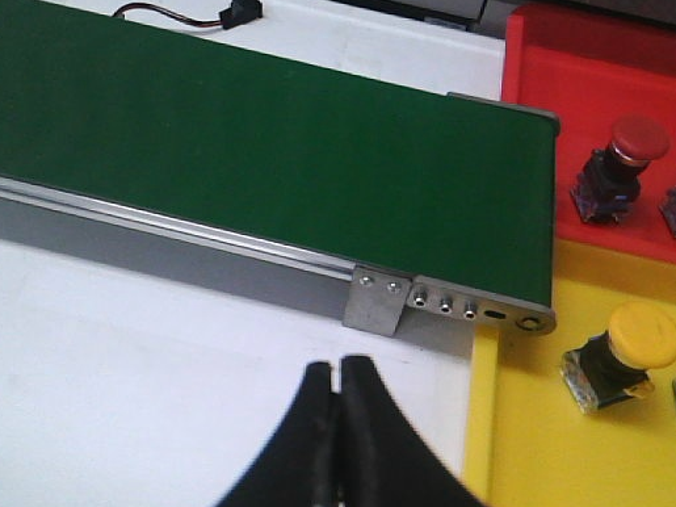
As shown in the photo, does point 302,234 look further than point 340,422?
Yes

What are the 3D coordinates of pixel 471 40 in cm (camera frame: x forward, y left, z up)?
(58.3, -12.1, 19.3)

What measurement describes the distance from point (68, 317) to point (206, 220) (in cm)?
11.2

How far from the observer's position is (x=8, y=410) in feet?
1.18

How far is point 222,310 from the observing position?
409 mm

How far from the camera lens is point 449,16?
59.4cm

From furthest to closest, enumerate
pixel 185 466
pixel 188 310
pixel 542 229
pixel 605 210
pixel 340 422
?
pixel 605 210, pixel 188 310, pixel 542 229, pixel 185 466, pixel 340 422

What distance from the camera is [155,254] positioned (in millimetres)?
427

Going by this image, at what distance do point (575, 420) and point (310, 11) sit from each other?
0.41m

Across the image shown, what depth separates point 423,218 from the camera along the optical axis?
14.82 inches

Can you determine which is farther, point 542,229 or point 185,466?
point 542,229

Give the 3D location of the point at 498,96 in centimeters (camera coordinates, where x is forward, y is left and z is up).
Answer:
(54.4, -13.5, 13.2)

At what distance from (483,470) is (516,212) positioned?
0.15 meters

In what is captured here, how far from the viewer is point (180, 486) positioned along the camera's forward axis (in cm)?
34.8

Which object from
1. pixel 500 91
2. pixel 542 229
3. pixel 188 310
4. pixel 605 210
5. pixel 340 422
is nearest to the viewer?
pixel 340 422

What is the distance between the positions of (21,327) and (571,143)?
418mm

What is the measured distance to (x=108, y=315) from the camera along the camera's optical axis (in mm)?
398

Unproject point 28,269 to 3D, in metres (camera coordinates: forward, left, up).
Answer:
(0.410, 0.195, -0.010)

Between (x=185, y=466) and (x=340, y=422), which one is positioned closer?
(x=340, y=422)

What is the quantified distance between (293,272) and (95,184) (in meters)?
0.14

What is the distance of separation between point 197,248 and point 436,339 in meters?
0.17

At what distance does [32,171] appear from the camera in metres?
0.36

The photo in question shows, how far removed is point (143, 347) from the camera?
0.39 meters
